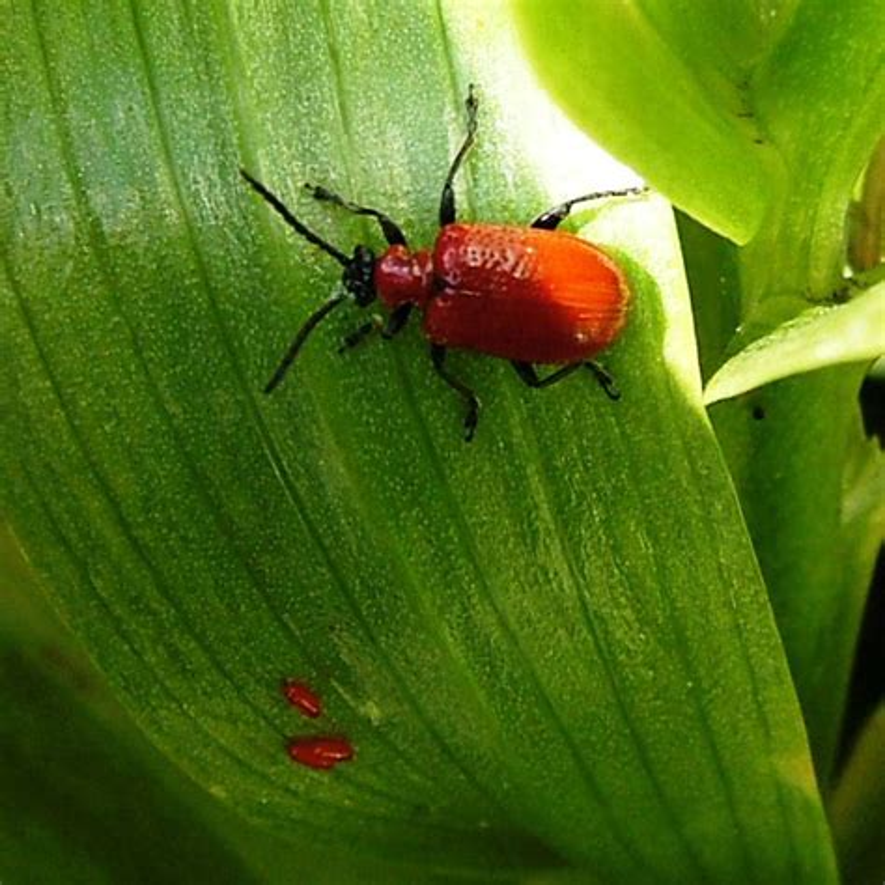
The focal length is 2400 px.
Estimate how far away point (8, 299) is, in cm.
5.9
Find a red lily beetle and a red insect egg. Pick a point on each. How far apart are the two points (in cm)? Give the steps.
Red lily beetle: at (480, 288), depth: about 6.5 cm
Red insect egg: at (320, 751), depth: about 6.3 cm
Difference across the image: about 1.3 cm
Depth difference = 6.5 - 6.3 = 0.2 cm
Total distance = sqrt(difference across the image^2 + depth difference^2) = sqrt(1.3^2 + 0.2^2) = 1.3 cm
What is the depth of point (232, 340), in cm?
5.9
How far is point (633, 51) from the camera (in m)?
0.055
